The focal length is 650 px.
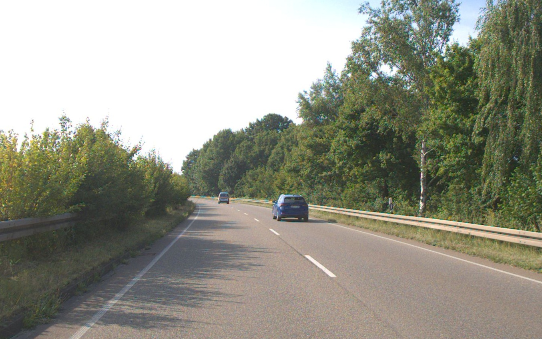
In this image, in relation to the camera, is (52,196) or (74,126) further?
(74,126)

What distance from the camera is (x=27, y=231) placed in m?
11.0

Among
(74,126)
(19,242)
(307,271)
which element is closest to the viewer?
(19,242)

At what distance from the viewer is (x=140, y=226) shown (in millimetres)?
21839

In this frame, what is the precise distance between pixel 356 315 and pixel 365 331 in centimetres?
101

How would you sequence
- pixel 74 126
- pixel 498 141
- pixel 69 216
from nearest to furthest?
pixel 69 216, pixel 74 126, pixel 498 141

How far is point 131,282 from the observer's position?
1099 cm

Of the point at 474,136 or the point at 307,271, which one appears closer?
the point at 307,271

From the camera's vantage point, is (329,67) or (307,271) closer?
(307,271)

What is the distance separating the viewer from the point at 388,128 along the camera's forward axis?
3493 cm

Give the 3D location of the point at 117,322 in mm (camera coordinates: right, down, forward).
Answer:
(-1821, 1733, 7559)

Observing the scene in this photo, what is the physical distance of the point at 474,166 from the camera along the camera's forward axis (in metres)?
26.1

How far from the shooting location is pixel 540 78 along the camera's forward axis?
2156 cm

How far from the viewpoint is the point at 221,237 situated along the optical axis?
22.1 metres

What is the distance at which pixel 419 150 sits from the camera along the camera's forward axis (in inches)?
1393

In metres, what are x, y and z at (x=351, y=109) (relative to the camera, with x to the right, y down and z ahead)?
(4.81, -3.43, 39.15)

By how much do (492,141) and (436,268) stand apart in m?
11.0

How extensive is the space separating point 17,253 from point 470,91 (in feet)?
65.8

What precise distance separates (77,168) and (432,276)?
7.45 metres

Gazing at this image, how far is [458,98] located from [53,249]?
18902 millimetres

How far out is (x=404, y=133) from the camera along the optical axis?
40214mm

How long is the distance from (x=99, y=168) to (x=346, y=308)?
8.08m

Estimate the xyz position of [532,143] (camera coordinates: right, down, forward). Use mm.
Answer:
(9117, -855, 22965)
